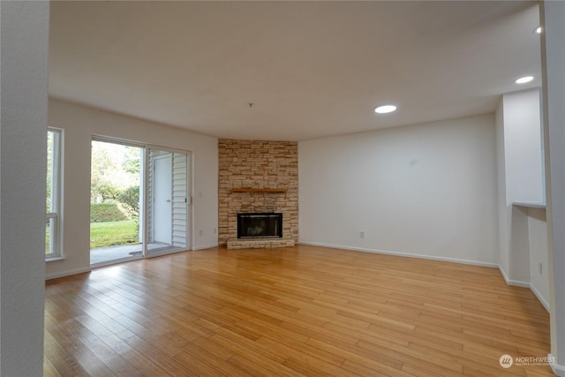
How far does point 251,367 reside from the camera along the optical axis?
1.62 metres

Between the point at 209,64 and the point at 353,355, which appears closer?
the point at 353,355

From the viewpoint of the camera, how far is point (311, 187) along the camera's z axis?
5742mm

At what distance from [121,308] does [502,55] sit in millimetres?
4346

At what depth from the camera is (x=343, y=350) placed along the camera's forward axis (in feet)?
5.90

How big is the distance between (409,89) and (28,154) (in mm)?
3394

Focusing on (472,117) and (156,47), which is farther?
(472,117)

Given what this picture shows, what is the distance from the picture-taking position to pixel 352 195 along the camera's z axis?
5.17 meters

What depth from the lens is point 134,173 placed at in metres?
4.39

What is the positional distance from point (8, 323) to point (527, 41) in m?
3.39

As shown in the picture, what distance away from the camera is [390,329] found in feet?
6.79

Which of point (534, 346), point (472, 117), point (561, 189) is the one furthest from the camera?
point (472, 117)

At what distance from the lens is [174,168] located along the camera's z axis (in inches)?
195

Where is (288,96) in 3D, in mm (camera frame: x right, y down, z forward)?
(74, -1177, 3178)

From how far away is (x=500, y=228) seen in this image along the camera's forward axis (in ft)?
11.7

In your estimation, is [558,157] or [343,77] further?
[343,77]

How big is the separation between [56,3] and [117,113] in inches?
102

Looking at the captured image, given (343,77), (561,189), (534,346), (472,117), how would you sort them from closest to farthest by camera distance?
(561,189) → (534,346) → (343,77) → (472,117)

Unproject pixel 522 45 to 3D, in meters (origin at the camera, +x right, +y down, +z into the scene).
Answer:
(2.03, -1.21, 2.10)

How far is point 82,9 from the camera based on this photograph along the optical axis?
5.50 ft

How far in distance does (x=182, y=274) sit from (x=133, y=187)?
1.90m

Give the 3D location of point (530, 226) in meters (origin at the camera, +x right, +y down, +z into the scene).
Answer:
(2.96, 0.45, 2.96)

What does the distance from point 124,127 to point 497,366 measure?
5.20 m
